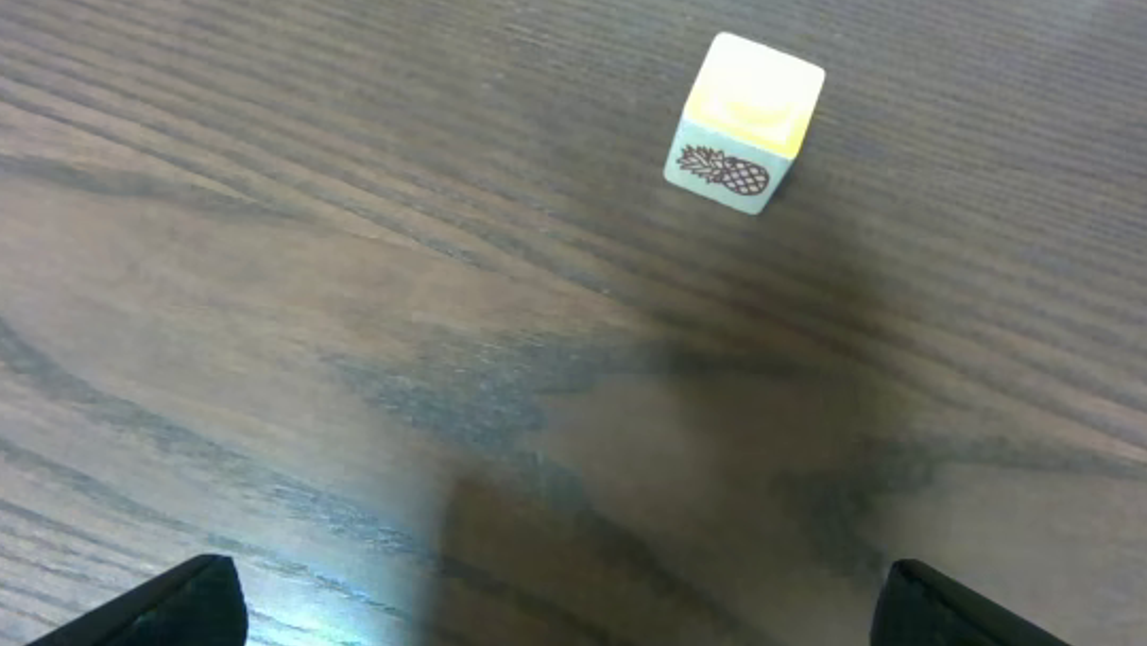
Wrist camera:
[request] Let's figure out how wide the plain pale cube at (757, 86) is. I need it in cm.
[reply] around 3.0 centimeters
